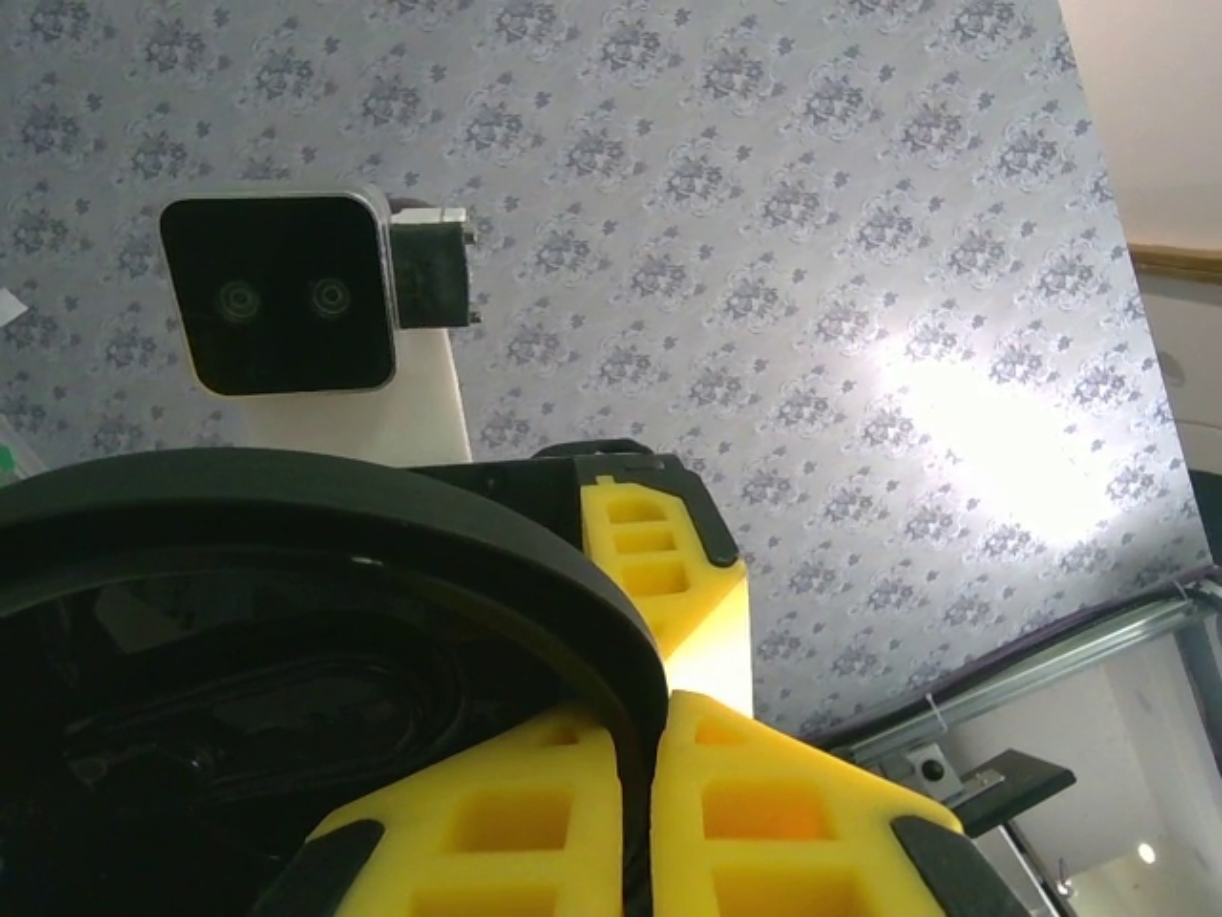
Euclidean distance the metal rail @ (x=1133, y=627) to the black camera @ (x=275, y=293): 91.2 cm
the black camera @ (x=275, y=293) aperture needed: 4.3 cm
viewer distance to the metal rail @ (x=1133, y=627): 79.0 cm
